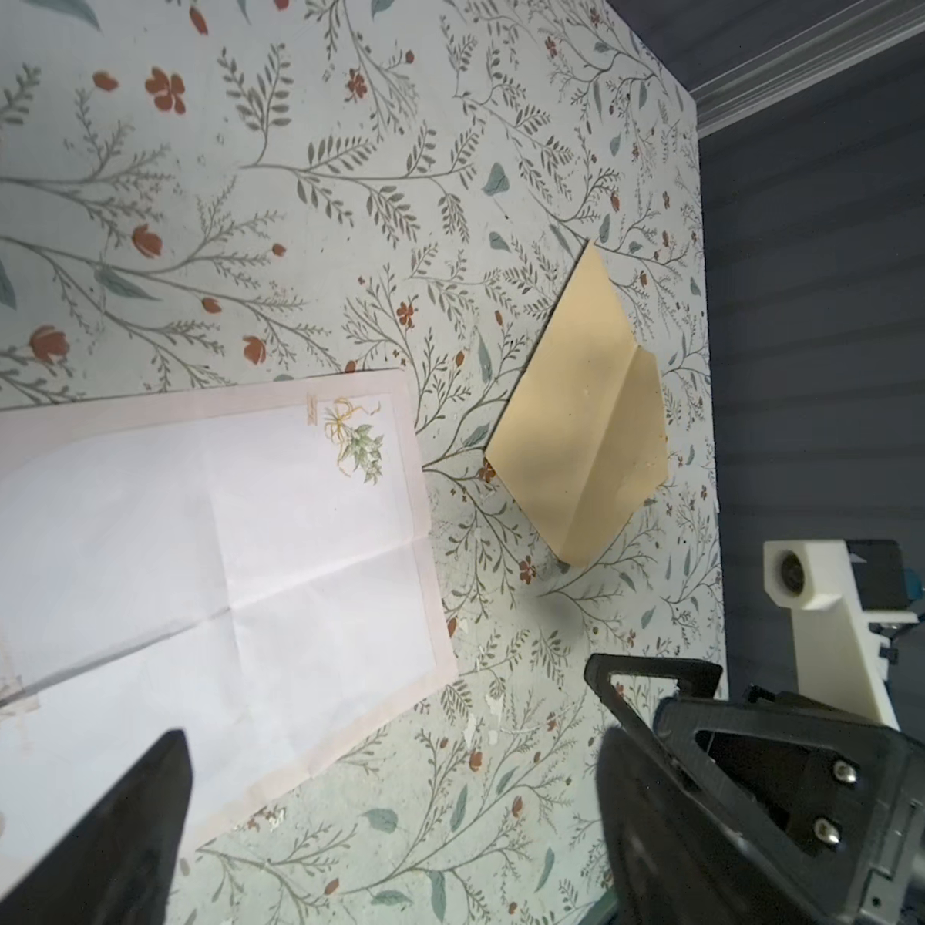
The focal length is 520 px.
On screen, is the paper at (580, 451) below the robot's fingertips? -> No.
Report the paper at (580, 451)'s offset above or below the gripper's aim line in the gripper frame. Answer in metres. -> Move the gripper 0.086 m down.
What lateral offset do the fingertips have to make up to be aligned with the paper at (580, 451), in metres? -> Around 0.151 m to the right.
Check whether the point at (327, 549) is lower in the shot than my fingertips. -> No.
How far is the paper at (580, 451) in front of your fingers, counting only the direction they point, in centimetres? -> The paper at (580, 451): 30.3 cm.
